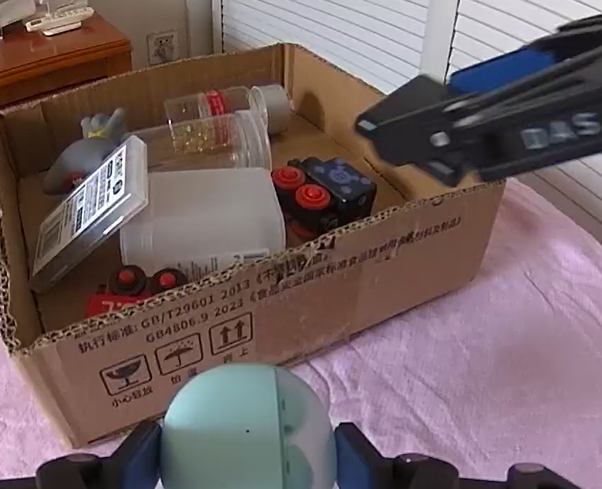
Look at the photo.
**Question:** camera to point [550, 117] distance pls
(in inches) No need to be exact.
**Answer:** It's roughly 5 in from the lens.

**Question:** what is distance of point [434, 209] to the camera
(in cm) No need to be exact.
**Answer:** It's about 25 cm away.

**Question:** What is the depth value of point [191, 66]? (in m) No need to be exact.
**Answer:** The depth is 0.40 m.

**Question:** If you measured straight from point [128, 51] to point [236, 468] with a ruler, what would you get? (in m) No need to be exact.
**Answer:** 0.89 m or so.

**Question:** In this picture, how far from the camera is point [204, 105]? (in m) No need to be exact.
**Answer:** That's 0.37 m.

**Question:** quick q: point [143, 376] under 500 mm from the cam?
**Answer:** Yep.

